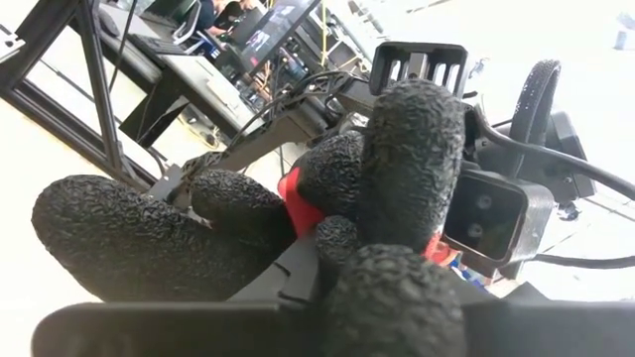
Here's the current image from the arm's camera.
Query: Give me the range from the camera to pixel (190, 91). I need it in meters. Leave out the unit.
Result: 1.035
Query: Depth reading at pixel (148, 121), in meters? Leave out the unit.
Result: 1.075
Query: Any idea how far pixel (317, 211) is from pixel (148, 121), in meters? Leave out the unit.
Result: 1.144
